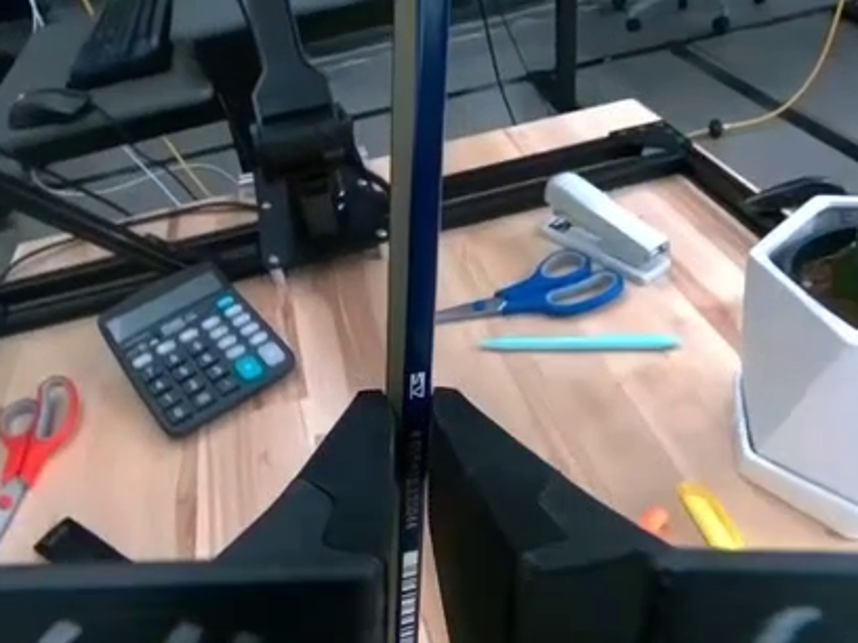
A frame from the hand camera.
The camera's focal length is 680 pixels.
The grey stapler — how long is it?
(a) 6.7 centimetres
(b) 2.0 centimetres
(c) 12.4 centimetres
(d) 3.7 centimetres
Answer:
c
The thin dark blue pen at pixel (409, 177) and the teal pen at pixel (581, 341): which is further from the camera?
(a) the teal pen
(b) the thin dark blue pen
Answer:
a
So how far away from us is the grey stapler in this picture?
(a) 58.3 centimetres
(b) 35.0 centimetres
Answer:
a
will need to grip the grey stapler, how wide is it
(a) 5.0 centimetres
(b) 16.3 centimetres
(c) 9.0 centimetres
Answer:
a
